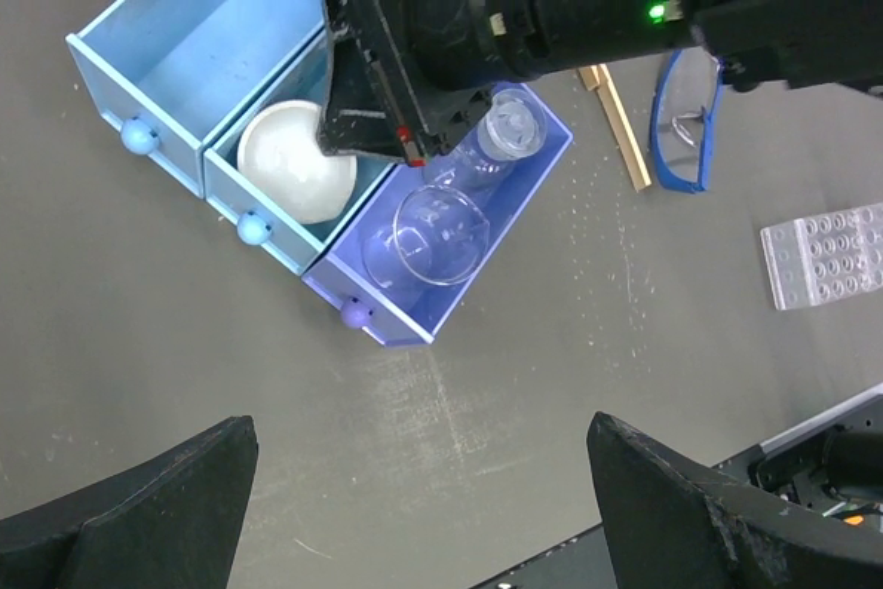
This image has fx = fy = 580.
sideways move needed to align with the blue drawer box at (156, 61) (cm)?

It's 15.7cm to the left.

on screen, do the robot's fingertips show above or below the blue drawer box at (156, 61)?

In the frame, the robot's fingertips are below the blue drawer box at (156, 61).

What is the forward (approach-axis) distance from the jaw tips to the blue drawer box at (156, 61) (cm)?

The blue drawer box at (156, 61) is 27.0cm ahead.

